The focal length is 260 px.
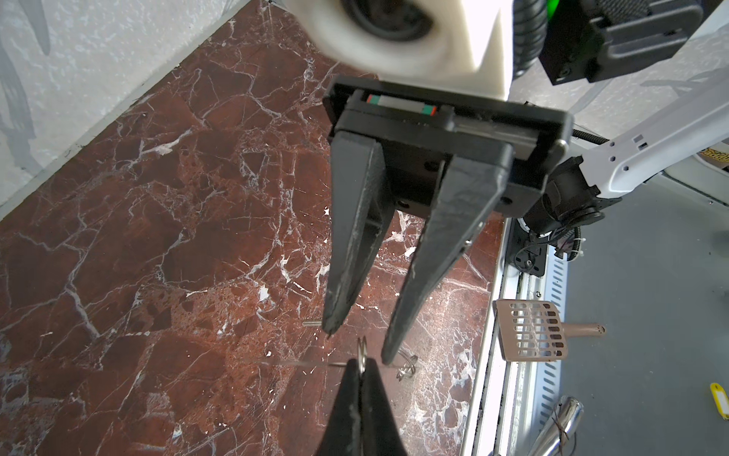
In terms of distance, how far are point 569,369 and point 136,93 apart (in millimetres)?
870

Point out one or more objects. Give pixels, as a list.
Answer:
- keyring [361,349]

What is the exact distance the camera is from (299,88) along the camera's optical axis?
53.6 cm

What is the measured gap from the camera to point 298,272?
0.40 m

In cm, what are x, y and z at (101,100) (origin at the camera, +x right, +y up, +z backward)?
(-45.9, 20.8, -44.8)

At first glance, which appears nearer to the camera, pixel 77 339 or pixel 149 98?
pixel 77 339

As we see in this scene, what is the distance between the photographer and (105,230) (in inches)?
14.78

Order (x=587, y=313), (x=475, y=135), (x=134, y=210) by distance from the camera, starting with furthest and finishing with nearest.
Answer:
(x=587, y=313) → (x=134, y=210) → (x=475, y=135)

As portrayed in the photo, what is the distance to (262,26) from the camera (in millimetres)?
586

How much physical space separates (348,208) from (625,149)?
39.1cm

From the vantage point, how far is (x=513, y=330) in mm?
406

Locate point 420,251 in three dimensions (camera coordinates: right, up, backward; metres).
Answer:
(0.021, -0.009, -0.096)

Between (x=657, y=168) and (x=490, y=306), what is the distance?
0.867ft

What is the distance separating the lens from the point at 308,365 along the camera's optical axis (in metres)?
0.35

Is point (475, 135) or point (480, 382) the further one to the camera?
point (480, 382)

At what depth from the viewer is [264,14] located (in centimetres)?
60.2

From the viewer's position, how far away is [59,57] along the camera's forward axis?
381 millimetres

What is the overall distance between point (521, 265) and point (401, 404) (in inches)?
11.76
